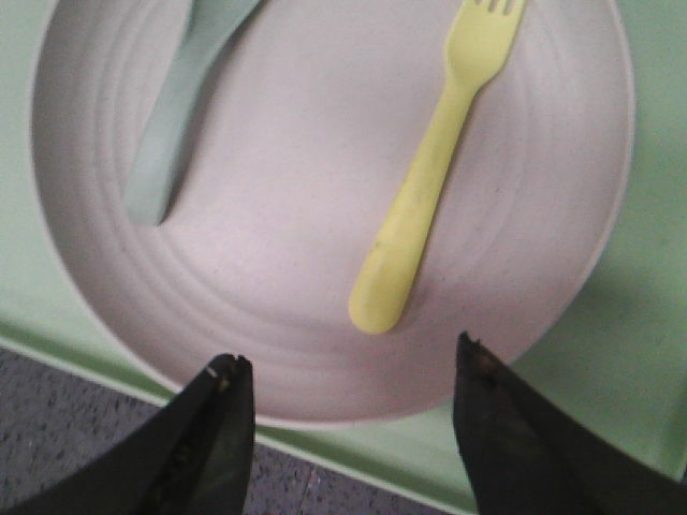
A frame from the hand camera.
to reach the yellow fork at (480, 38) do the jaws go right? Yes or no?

yes

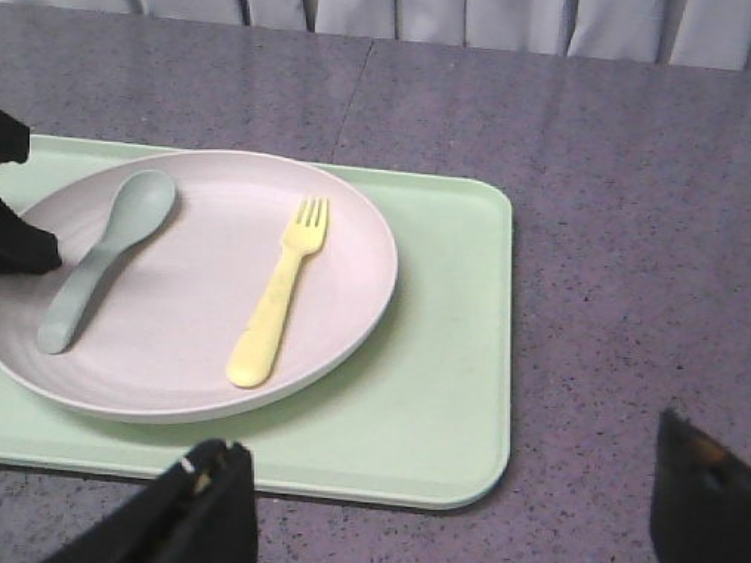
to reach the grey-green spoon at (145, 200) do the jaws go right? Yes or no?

no

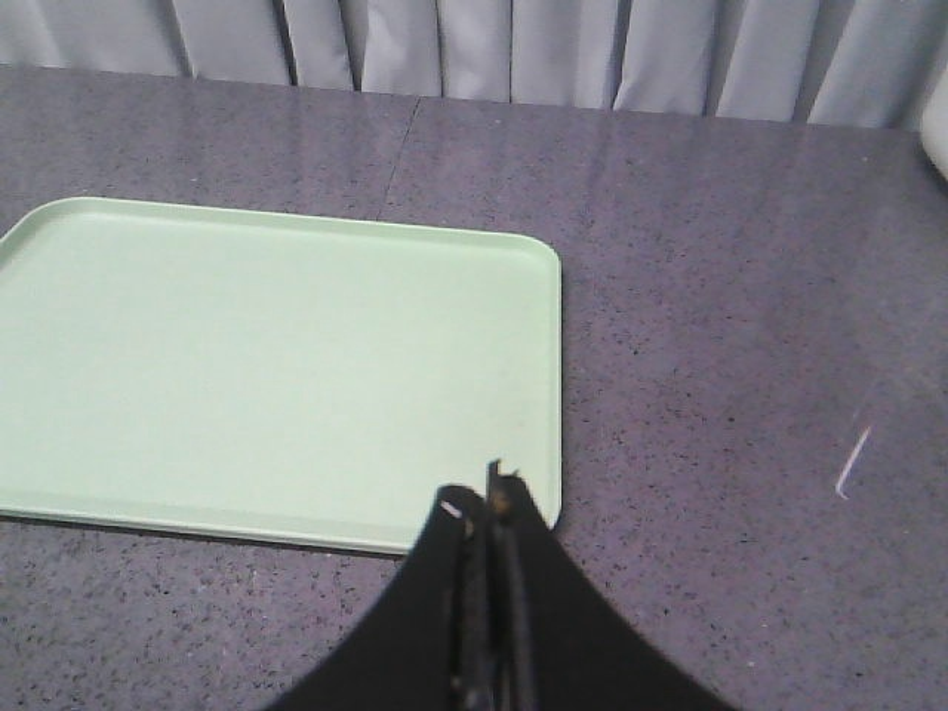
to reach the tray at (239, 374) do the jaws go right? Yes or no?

no

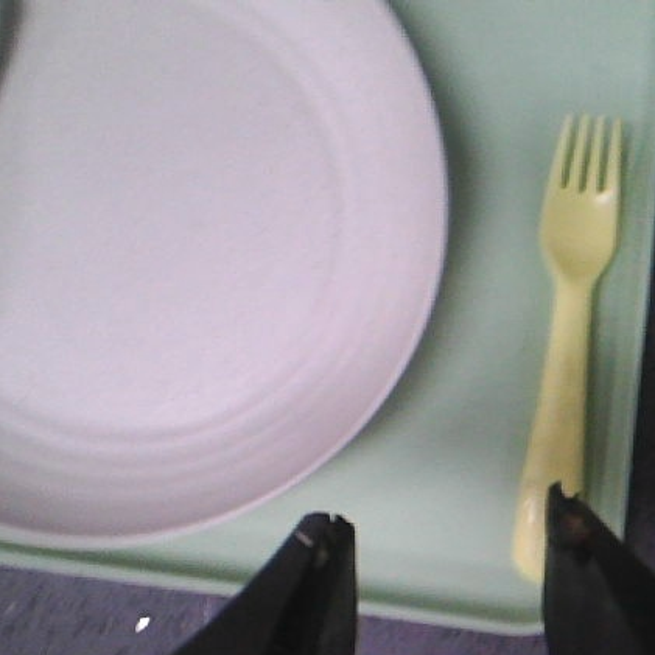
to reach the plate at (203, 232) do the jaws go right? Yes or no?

no

